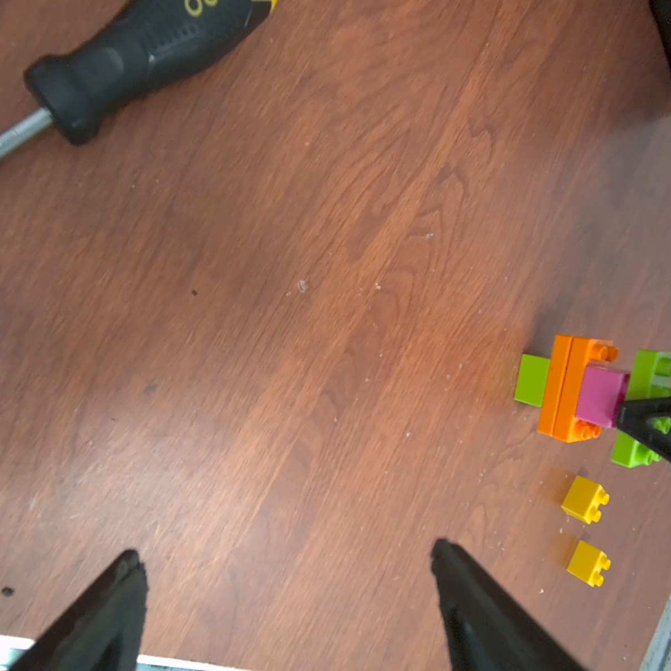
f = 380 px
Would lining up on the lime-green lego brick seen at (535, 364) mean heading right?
yes
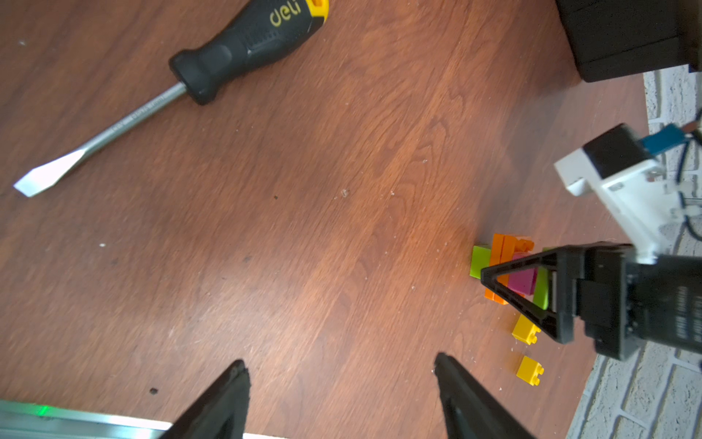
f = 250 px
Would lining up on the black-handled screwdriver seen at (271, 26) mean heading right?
no
